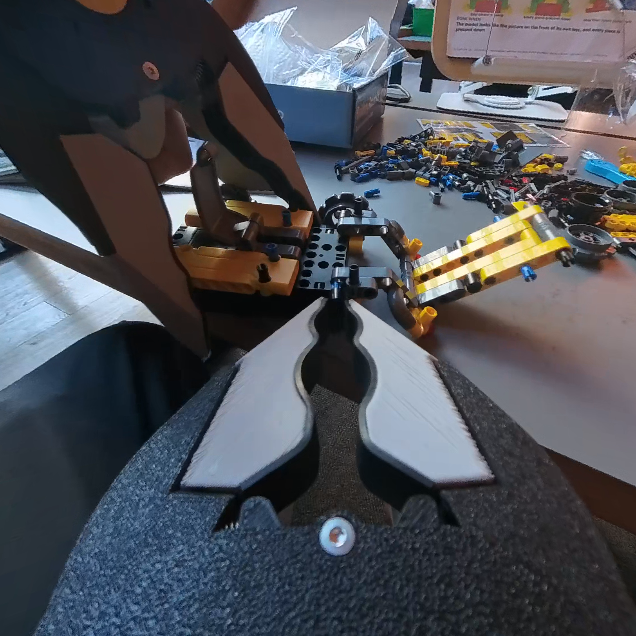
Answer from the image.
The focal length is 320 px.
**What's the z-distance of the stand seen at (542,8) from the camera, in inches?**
It's roughly 17.7 in from the lens.

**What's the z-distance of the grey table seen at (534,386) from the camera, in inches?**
It's roughly 5.6 in from the lens.

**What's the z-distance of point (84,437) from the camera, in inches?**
It's roughly 8.4 in from the lens.

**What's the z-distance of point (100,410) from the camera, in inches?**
It's roughly 8.9 in from the lens.

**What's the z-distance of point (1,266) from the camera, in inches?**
It's roughly 58.8 in from the lens.

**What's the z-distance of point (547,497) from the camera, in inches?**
It's roughly 2.2 in from the lens.

